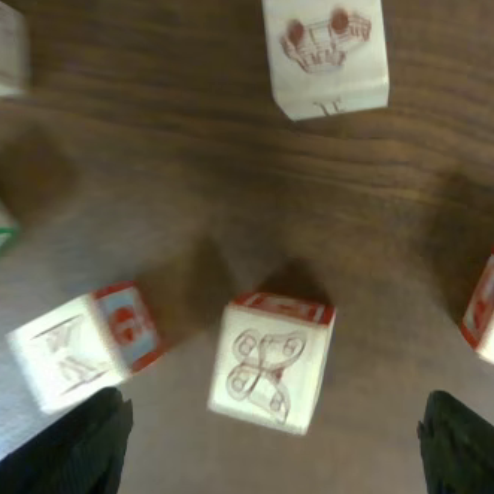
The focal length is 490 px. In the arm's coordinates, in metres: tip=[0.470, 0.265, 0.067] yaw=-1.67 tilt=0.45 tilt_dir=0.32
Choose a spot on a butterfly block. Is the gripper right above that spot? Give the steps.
Butterfly block: pixel (278, 327)
Spot straight below the gripper: (304, 353)
Gap right in the picture ≈ -0.008 m
Gap up in the picture ≈ 0.007 m
Picture right, in the arm's axes = (cos(yaw), sin(yaw)) = (cos(-1.67), sin(-1.67)) = (-0.099, -0.995)
Picture up, in the arm's axes = (-sin(yaw), cos(yaw)) = (0.995, -0.099)
Move = gap right × picture right + gap up × picture up = -0.008 × (-0.099, -0.995) + 0.007 × (0.995, -0.099) = (0.008, 0.007) m
Goal = tip + move = (0.470, 0.265) + (0.008, 0.007) = (0.478, 0.272) m
Length of the move = √(0.008² + 0.007²) = 0.011 m
Lined up (within 0.02 m)? 0.011 < 0.02, so yes
